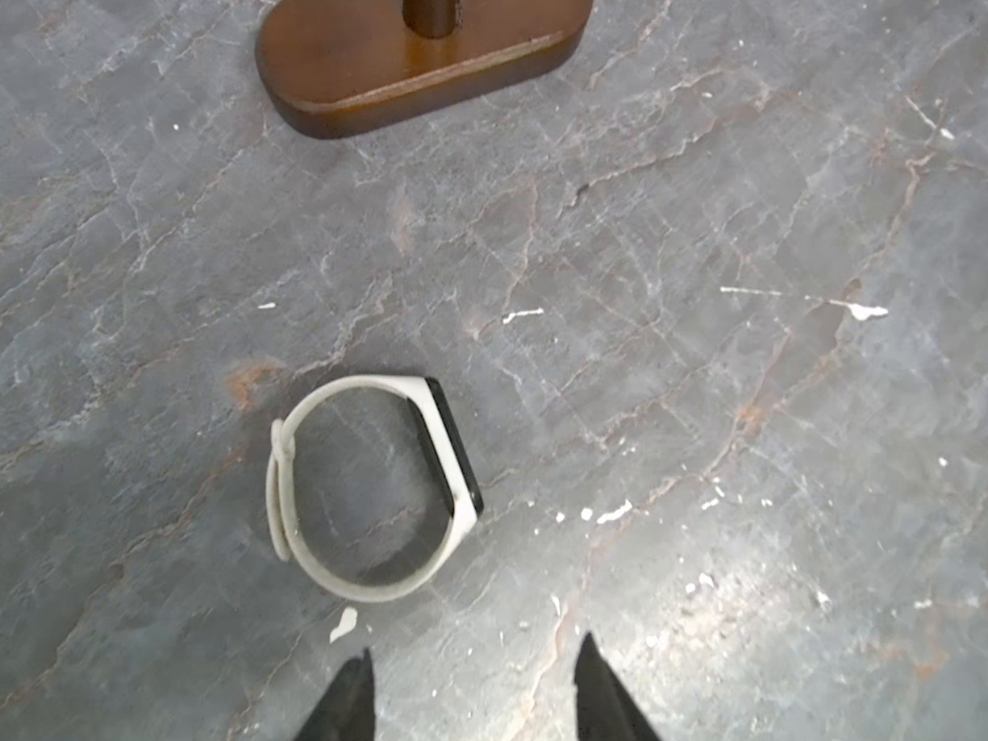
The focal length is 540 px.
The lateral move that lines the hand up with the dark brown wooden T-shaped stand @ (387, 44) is 30 mm left.
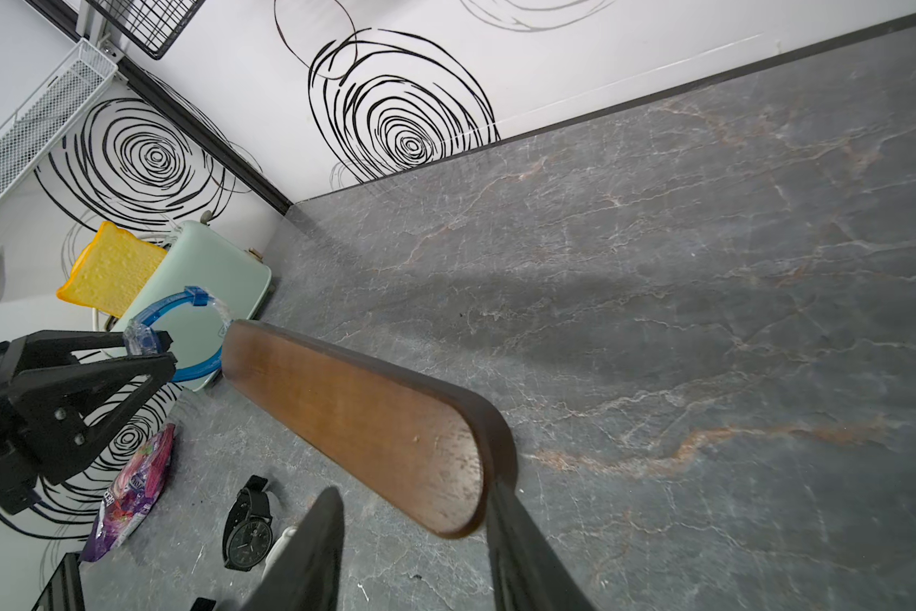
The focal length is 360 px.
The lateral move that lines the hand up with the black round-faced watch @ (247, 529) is 163 mm left.
